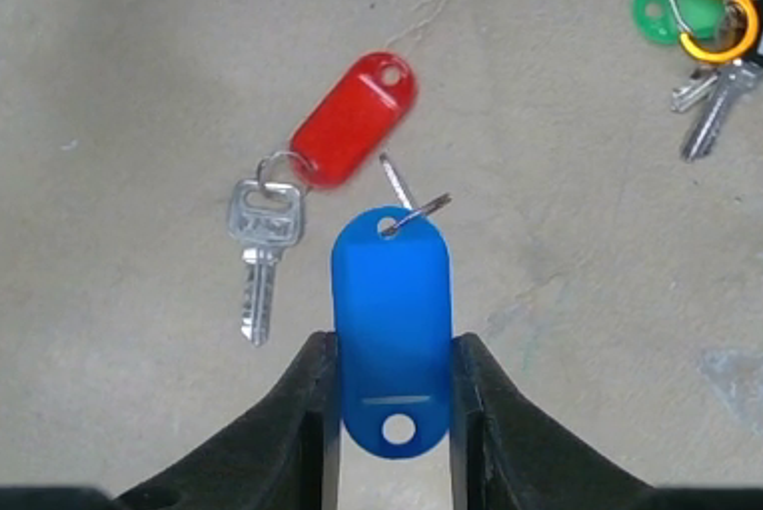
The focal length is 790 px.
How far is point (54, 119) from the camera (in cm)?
25.7
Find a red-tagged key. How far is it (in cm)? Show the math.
Position in the image: (374, 95)
Edges: (302, 177), (404, 62)
Size in the image = √((404 - 302)² + (177 - 62)²) = 154 px
Real size ≈ 4.8 cm
Distance from the camera = focal length × real size / size in the image = 790 × 4.8 / 154 = 24.6 cm
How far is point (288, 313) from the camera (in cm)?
25.8
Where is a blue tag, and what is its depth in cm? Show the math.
Position in the image: (392, 285)
Edges: (387, 209), (400, 456)
Size in the image = √((400 - 387)² + (456 - 209)²) = 247 px
Real size ≈ 4.7 cm
Distance from the camera = focal length × real size / size in the image = 790 × 4.7 / 247 = 15.0 cm
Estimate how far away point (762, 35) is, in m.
0.230
